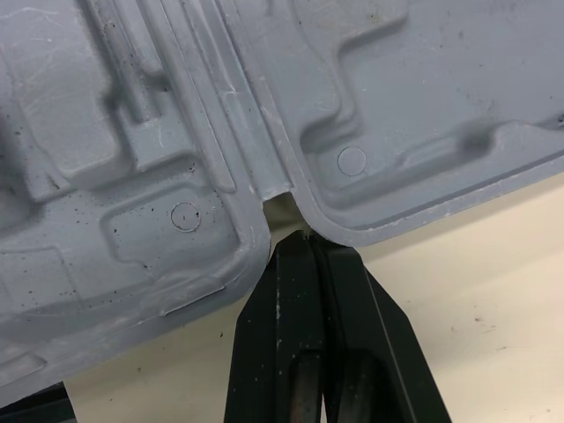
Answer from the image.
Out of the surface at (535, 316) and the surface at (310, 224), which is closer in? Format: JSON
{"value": "surface at (310, 224)"}
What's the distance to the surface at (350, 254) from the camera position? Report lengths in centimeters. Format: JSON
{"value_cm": 8.0}
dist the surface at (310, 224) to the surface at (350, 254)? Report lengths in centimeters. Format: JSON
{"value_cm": 1.2}
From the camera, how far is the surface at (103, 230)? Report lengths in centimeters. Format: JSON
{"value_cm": 9.4}
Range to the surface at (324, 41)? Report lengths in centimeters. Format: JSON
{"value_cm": 9.0}
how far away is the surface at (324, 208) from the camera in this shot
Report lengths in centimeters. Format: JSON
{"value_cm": 8.6}
